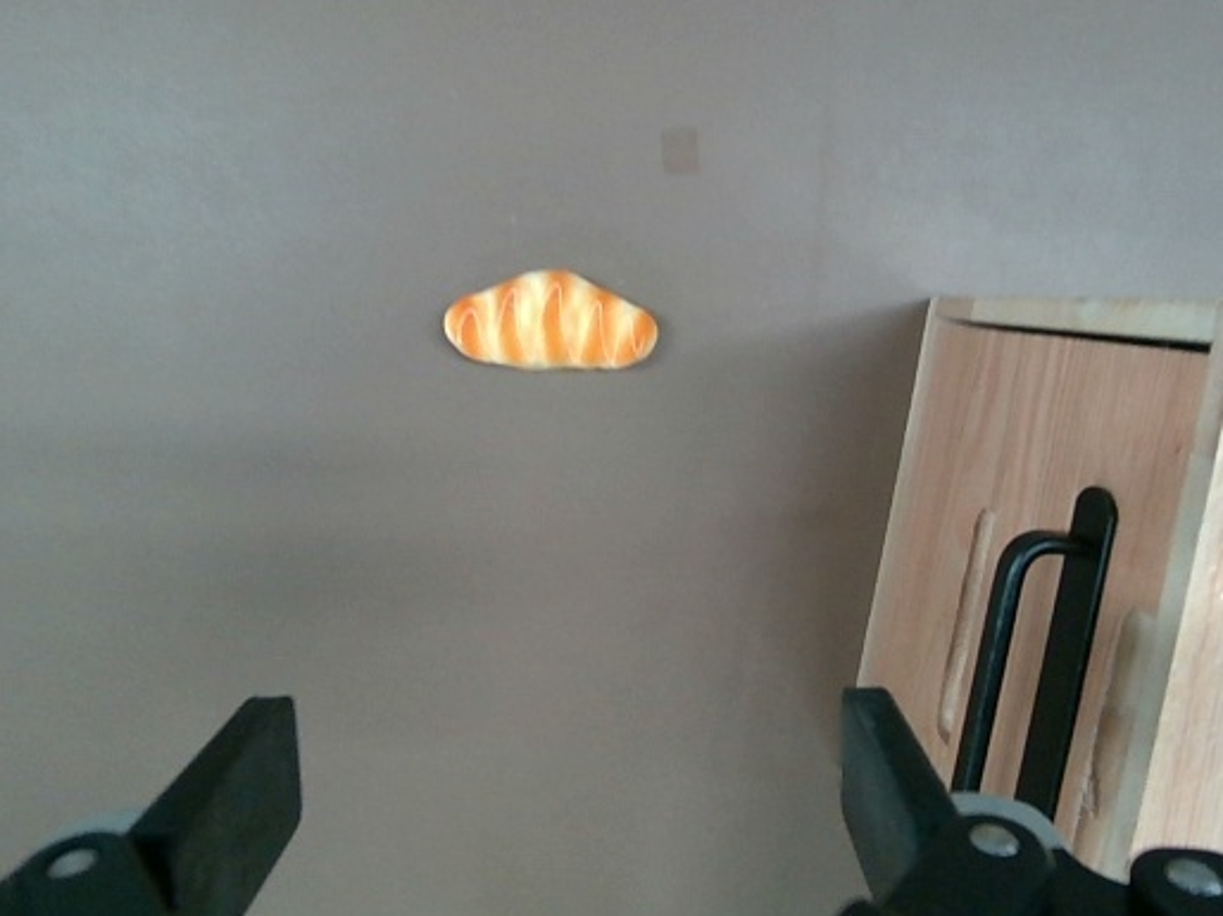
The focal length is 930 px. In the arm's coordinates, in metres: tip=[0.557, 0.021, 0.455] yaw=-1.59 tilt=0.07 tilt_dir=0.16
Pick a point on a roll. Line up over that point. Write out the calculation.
Roll: pixel (550, 324)
Where the gripper would land: (620, 380)
Gap right in the image ≈ -0.042 m
Gap up in the image ≈ 0.039 m
Image right, in the arm's axes = (cos(yaw), sin(yaw)) = (cos(-1.59), sin(-1.59)) = (-0.019, -1.000)
Image up, in the arm's axes = (-sin(yaw), cos(yaw)) = (1.000, -0.019)
Move = gap right × image right + gap up × image up = -0.042 × (-0.019, -1.000) + 0.039 × (1.000, -0.019) = (0.040, 0.041) m
Target = tip + move = (0.557, 0.021) + (0.040, 0.041) = (0.597, 0.062) m
Distance to move = √(0.040² + 0.041²) = 0.057 m
Lined up before the move (within 0.02 m)? 0.057 ≥ 0.02, so no
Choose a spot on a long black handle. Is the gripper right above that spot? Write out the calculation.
Long black handle: pixel (1062, 629)
Where the gripper would land: (620, 380)
Gap right in the image ≈ 0.180 m
Gap up in the image ≈ -0.075 m
Image right, in the arm's axes = (cos(yaw), sin(yaw)) = (cos(-1.59), sin(-1.59)) = (-0.019, -1.000)
Image up, in the arm's axes = (-sin(yaw), cos(yaw)) = (1.000, -0.019)
Move = gap right × image right + gap up × image up = 0.180 × (-0.019, -1.000) + (-0.075) × (1.000, -0.019) = (-0.078, -0.179) m
Target = tip + move = (0.557, 0.021) + (-0.078, -0.179) = (0.479, -0.158) m
Distance to move = √((-0.078)² + (-0.179)²) = 0.195 m
Lined up (within 0.02 m)? 0.195 ≥ 0.02, so no
